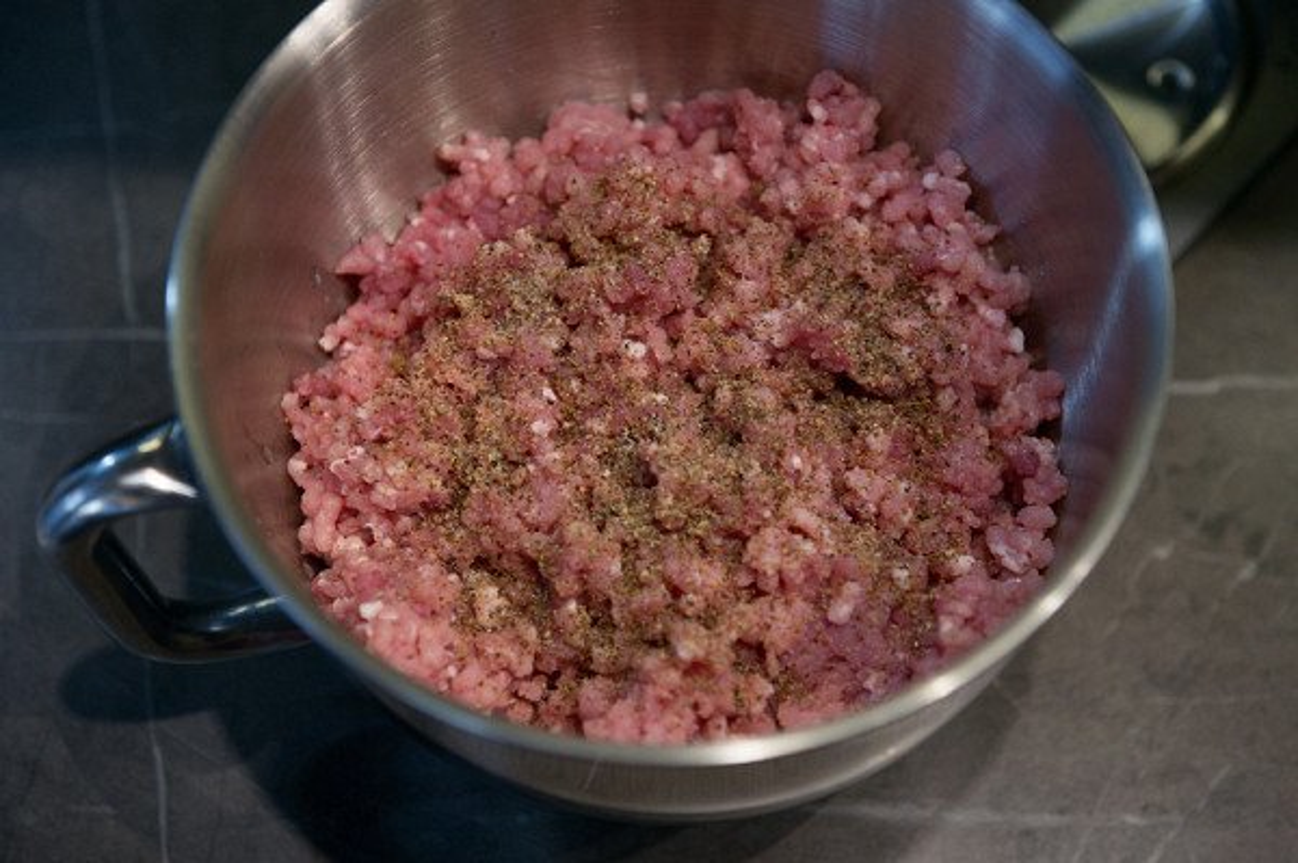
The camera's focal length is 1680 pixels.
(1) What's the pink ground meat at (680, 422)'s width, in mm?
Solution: 187
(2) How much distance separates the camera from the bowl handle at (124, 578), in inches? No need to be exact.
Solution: 15
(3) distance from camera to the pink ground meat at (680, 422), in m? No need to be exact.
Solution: 0.41
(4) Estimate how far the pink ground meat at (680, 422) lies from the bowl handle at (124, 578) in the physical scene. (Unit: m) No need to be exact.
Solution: 0.13
